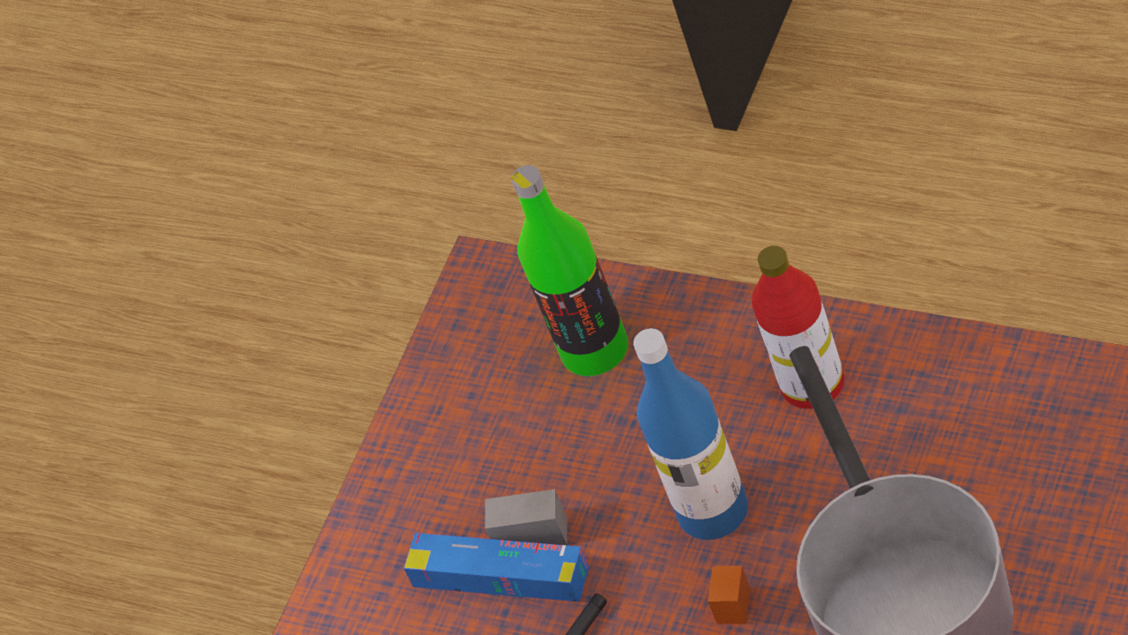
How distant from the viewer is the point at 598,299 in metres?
3.761

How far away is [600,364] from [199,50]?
186.7 cm

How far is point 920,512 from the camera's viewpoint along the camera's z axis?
357.7 cm

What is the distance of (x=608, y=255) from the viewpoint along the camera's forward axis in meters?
5.098

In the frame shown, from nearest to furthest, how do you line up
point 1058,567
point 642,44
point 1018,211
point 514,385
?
1. point 1058,567
2. point 514,385
3. point 1018,211
4. point 642,44

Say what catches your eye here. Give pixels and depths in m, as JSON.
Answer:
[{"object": "block", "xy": [527, 518], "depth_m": 3.689}]

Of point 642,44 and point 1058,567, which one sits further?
point 642,44

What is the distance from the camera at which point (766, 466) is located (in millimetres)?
3719

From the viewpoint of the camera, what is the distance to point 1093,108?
5.043 metres

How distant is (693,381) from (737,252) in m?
1.512

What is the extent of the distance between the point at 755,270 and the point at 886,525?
145.2 centimetres

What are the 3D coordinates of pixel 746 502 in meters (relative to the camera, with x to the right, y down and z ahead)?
(0.189, 0.191, 3.690)

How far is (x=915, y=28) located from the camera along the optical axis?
521.0cm

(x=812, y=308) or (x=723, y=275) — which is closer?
(x=812, y=308)

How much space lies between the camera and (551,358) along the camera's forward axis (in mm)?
3871

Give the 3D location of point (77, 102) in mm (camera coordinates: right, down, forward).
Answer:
(-755, -333, 5531)

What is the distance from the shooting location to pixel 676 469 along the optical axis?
3581 millimetres

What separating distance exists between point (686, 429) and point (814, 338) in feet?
0.682
